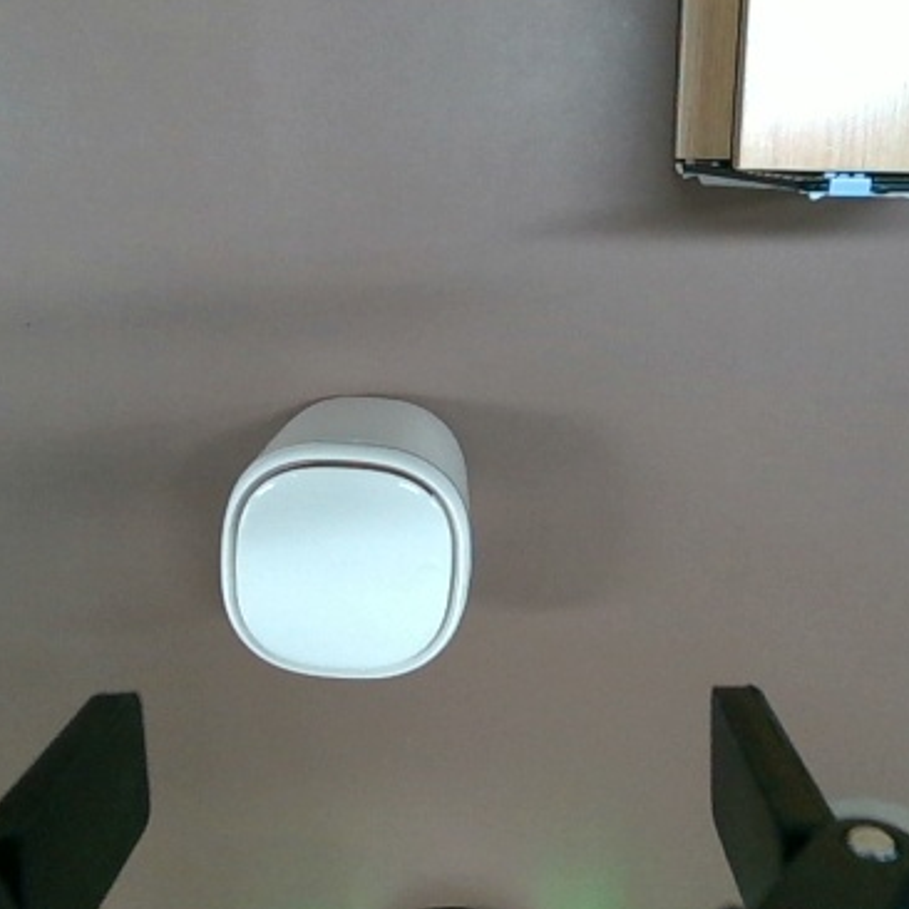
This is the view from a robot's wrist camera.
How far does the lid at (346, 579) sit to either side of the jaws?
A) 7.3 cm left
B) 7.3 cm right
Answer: A) 7.3 cm left
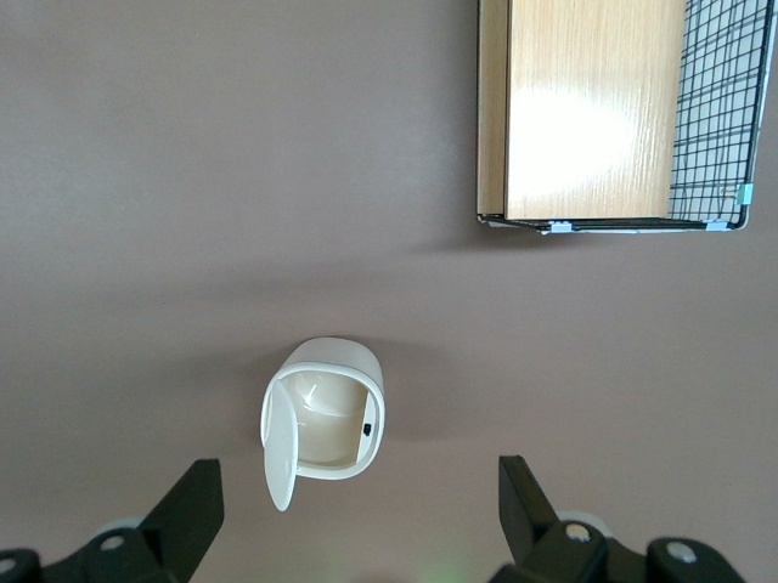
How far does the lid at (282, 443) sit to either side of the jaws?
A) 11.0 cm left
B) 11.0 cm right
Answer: A) 11.0 cm left
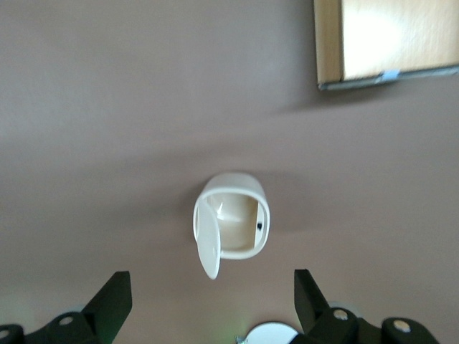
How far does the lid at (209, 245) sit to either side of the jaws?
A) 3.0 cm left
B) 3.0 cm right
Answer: A) 3.0 cm left
